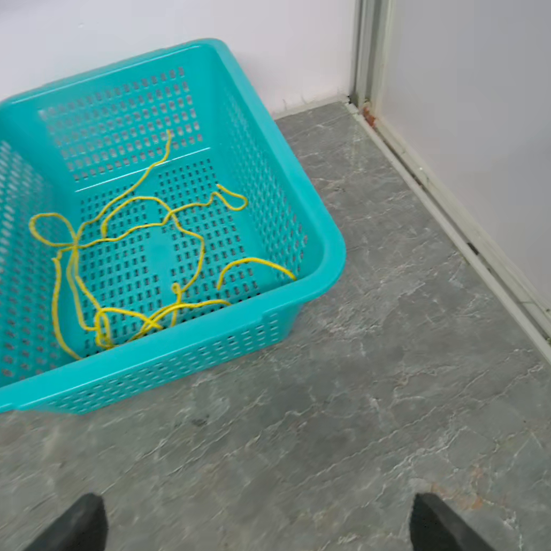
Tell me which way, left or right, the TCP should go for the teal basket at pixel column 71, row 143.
Left
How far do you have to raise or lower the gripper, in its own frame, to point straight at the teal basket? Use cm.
5.9 cm up
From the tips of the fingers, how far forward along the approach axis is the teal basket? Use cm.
39.2 cm
